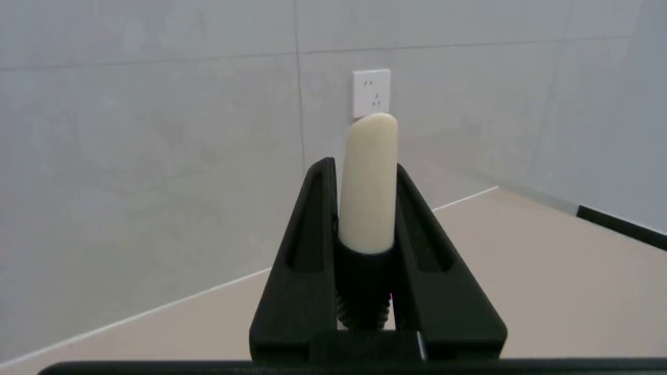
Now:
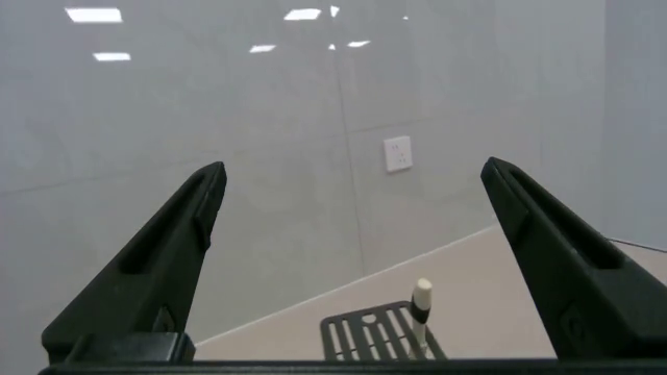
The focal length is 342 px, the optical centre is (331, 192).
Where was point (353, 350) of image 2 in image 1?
out of view
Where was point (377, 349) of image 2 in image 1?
out of view
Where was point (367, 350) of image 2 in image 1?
out of view
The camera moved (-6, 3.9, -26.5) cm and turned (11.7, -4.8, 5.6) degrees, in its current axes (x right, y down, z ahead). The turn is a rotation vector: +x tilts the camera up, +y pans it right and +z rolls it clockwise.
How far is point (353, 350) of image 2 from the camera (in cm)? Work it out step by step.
Same point in image 1: out of view, so can't triangulate
Depth ≈ 36.0 cm
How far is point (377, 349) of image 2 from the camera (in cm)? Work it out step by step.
Same point in image 1: out of view, so can't triangulate
Depth ≈ 35.7 cm
